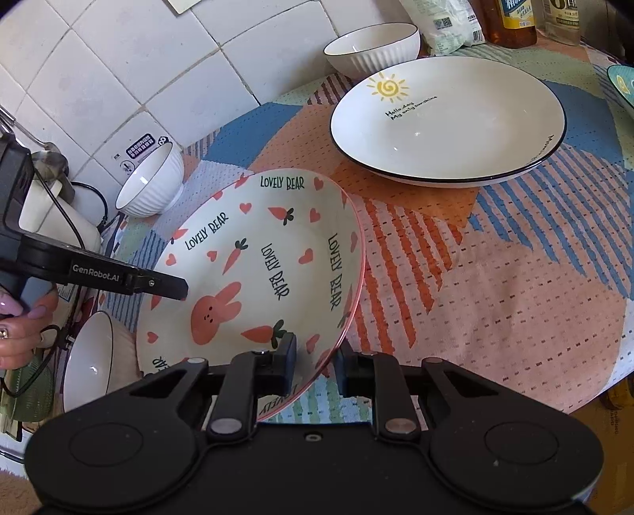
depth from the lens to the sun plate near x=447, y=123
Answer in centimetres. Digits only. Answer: 21.5
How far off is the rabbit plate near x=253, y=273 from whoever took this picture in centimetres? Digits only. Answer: 22.4
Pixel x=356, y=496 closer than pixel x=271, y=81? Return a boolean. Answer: true
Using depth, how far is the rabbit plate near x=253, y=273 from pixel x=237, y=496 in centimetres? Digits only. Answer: 19.2
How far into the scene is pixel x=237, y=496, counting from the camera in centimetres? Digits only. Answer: 3.8
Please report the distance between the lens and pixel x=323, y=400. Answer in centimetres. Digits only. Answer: 16.0
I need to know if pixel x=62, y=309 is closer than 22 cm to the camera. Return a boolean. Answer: false
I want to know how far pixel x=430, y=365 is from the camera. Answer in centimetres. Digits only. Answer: 8.6
